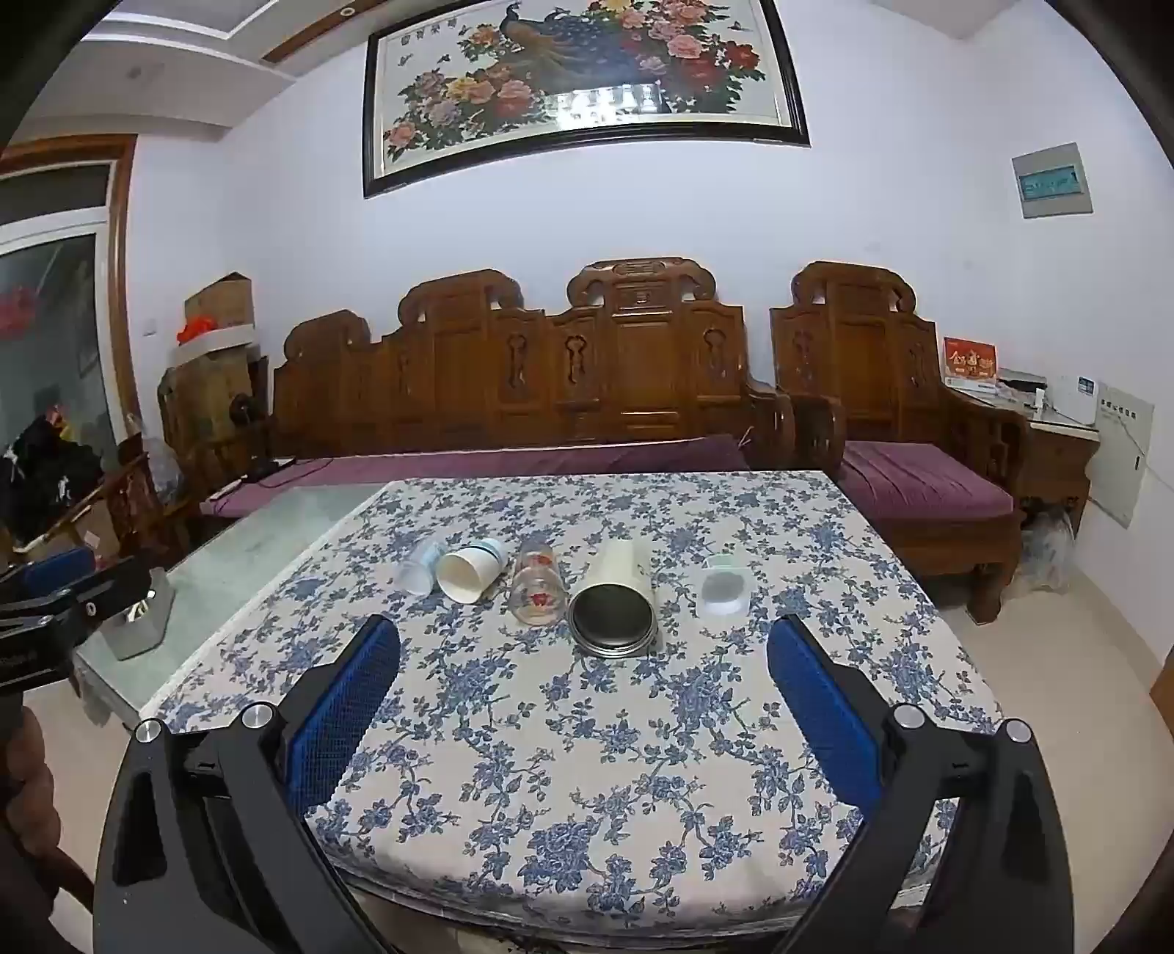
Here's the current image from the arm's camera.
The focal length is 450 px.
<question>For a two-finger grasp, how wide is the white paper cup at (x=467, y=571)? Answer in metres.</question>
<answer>about 0.061 m</answer>
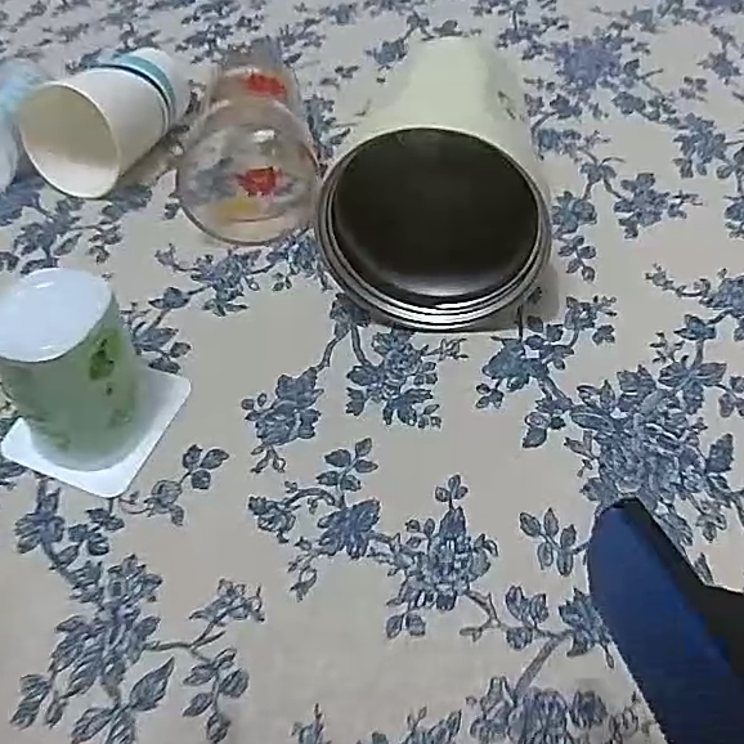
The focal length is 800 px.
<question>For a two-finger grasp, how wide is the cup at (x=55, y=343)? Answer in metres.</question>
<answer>about 0.048 m</answer>
